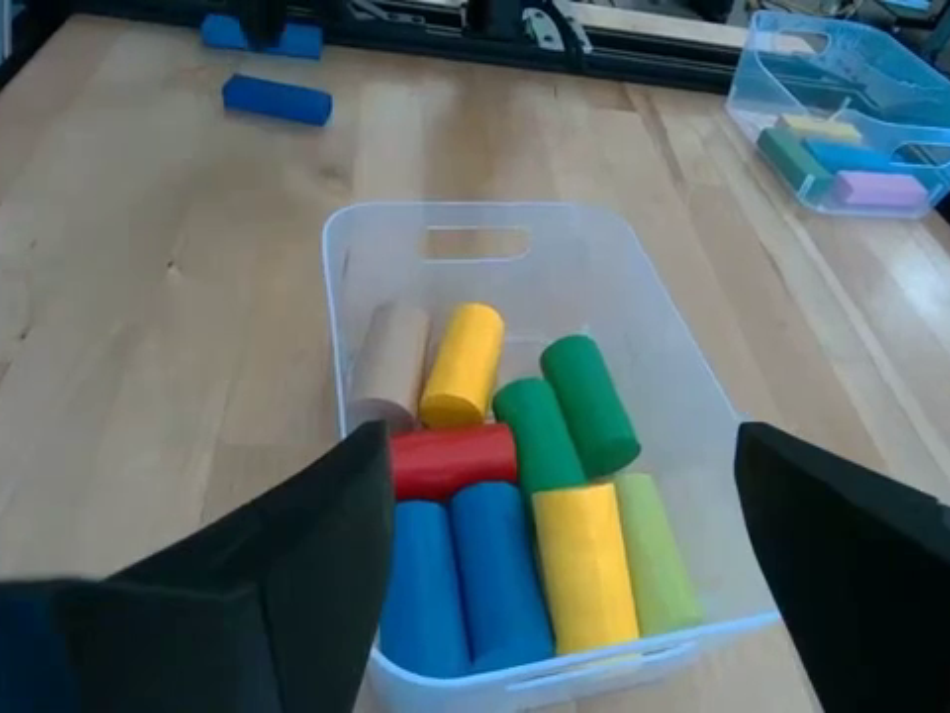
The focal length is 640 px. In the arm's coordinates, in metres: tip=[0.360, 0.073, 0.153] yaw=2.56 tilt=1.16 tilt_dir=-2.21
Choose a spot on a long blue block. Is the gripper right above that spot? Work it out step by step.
Long blue block: at (422, 642)
Going straight down, the gripper lands at: (497, 670)
Error right in the image ~ -0.022 m
Error up in the image ~ 0.018 m
Image right, in the arm's axes = (cos(yaw), sin(yaw)) = (cos(2.56), sin(2.56)) = (-0.836, 0.549)
Image up, in the arm's axes = (-sin(yaw), cos(yaw)) = (-0.549, -0.836)
Move = error right * image right + error up * image up = -0.022 * (-0.836, 0.549) + 0.018 * (-0.549, -0.836) = (0.009, -0.027) m
New position = tip + move = (0.360, 0.073) + (0.009, -0.027) = (0.369, 0.046) m
Distance to move = sqrt(0.009**2 + (-0.027)**2) = 0.028 m
Lined up (within 0.02 m)? 0.028 >= 0.02, so no
